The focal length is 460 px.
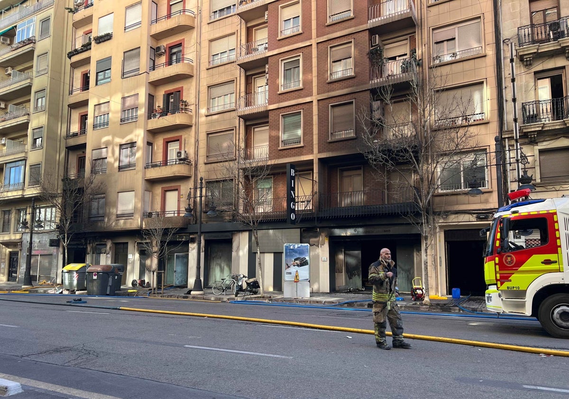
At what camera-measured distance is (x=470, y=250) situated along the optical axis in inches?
818

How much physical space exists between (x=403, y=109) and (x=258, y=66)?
9747 millimetres

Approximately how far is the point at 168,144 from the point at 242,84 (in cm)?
681

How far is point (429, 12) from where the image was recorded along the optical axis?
883 inches

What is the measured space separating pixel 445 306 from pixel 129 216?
21.3 m

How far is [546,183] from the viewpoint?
61.3ft

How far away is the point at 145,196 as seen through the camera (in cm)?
3014

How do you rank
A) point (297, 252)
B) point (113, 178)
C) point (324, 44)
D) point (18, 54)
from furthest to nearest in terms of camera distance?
point (18, 54), point (113, 178), point (324, 44), point (297, 252)

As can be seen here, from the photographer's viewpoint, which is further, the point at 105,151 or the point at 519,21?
the point at 105,151

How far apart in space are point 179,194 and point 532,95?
20298 mm

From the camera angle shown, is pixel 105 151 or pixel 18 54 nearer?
pixel 105 151

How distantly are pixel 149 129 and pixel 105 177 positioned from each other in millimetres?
5057

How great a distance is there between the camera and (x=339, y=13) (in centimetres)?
2464

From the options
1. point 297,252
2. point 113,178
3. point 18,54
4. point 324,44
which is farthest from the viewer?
point 18,54

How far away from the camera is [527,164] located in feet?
62.8

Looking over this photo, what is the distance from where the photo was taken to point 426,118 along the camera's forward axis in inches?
733

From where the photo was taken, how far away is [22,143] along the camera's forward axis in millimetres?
39438

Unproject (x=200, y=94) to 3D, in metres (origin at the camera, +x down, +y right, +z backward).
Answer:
(-6.74, -5.43, -29.58)

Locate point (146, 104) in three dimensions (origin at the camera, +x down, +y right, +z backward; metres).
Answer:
(-6.38, -9.24, -30.77)

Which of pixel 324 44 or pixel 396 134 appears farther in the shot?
pixel 324 44

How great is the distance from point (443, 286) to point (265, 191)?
11.0m

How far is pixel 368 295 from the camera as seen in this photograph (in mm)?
21719

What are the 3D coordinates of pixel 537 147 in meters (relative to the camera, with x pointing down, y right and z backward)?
(-2.16, 10.53, -19.09)
